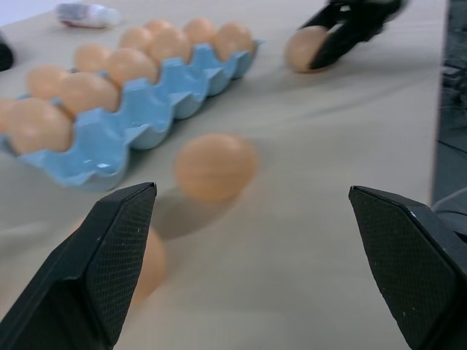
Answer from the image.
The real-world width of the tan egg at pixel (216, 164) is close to 0.048 meters.
